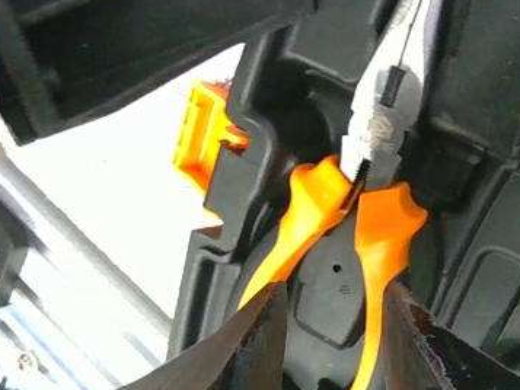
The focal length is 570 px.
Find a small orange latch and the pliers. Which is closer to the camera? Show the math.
Small orange latch: pixel (195, 124), depth ≈ 21.5 cm
Pliers: pixel (386, 105), depth ≈ 15.6 cm
Comparison: 15.6 < 21.5
Answer: pliers
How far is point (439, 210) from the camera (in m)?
0.178
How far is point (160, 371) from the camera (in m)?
0.089
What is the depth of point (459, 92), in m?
0.151
